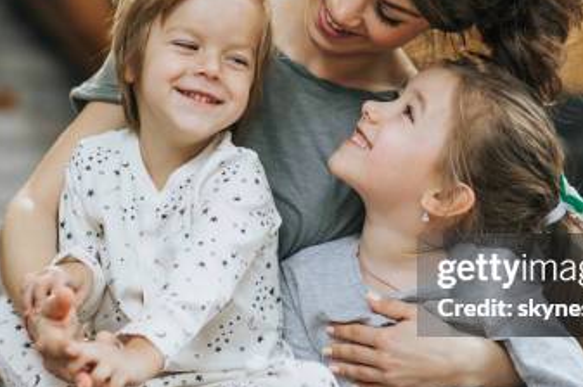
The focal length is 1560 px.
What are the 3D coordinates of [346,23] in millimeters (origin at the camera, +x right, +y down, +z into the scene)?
(62, -191, 1753)

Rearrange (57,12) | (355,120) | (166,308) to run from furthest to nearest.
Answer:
(57,12), (355,120), (166,308)

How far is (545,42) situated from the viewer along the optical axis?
1816mm

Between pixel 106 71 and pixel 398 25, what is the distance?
0.38 m

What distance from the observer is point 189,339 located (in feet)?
5.13

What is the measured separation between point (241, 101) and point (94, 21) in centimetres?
263

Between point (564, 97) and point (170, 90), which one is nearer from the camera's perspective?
point (170, 90)

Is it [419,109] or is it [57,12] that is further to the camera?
[57,12]

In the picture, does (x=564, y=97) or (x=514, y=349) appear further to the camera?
(x=564, y=97)

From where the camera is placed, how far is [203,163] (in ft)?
5.72

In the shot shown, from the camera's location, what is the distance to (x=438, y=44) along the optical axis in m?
2.01

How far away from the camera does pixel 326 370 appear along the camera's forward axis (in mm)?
1597

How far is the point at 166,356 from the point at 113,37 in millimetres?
438

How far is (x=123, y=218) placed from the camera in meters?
1.73

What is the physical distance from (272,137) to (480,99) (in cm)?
29

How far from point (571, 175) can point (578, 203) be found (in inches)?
79.8

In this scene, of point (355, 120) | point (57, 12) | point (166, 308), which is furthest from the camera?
point (57, 12)

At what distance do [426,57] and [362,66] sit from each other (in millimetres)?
138

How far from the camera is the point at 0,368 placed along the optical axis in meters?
1.72

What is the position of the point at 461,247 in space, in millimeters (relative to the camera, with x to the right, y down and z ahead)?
(190, 61, 1747)

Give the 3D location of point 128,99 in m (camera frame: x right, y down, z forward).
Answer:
(-0.19, -0.11, 1.81)

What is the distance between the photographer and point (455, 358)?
168cm

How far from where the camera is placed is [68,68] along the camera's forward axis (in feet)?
15.5
